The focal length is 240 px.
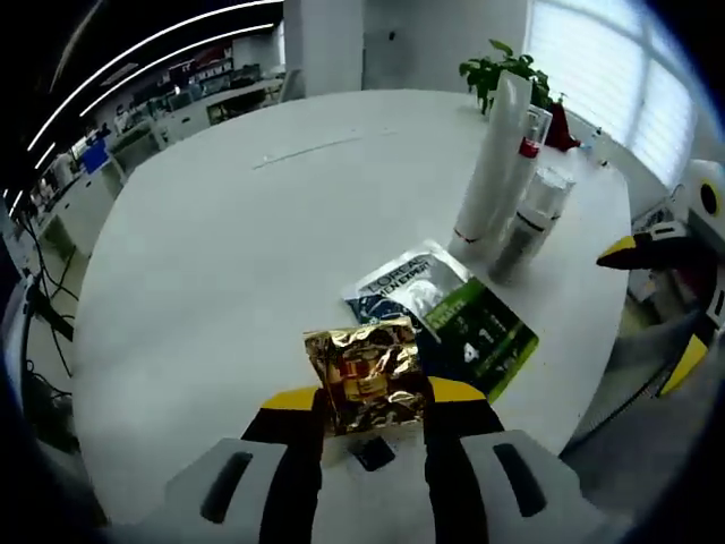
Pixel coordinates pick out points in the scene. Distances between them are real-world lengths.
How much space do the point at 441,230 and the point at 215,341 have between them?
267 mm

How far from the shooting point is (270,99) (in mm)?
2208

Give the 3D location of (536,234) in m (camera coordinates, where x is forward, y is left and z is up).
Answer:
(0.161, -0.139, 0.031)

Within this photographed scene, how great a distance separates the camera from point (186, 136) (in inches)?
54.39

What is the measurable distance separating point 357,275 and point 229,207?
0.745ft

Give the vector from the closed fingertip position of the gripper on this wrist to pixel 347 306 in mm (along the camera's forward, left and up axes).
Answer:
(83, 15, 20)

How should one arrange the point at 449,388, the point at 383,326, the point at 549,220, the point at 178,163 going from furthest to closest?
the point at 178,163
the point at 549,220
the point at 383,326
the point at 449,388

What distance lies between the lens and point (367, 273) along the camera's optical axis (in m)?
0.23

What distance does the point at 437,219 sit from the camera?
0.932 feet

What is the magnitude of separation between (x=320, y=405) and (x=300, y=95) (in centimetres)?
291.2

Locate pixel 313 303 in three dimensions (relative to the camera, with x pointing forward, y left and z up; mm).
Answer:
(209, 49, -28)

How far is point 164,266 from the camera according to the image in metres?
0.23

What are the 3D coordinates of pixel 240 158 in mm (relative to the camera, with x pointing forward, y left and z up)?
(413, 267, 239)

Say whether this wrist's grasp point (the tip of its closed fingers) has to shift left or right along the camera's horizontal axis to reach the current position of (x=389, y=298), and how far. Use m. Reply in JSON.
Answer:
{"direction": "right", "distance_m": 0.021}

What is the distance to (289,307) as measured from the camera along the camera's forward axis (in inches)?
8.09

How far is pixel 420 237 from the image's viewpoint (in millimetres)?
263

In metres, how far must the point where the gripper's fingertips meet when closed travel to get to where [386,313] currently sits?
0.08

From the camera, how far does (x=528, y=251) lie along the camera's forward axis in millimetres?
177

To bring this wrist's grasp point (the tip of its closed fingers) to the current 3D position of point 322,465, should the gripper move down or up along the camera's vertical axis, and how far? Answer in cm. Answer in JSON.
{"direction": "down", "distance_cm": 8.4}

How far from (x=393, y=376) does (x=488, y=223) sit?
16.4 cm

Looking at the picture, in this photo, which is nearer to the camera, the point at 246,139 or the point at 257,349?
the point at 257,349

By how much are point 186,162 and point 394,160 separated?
1.751 ft

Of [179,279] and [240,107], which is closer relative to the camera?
[179,279]

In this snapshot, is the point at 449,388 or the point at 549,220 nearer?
the point at 449,388

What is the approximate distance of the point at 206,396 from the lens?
14.8cm

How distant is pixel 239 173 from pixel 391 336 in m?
0.41

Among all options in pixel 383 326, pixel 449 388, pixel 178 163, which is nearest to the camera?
pixel 449 388
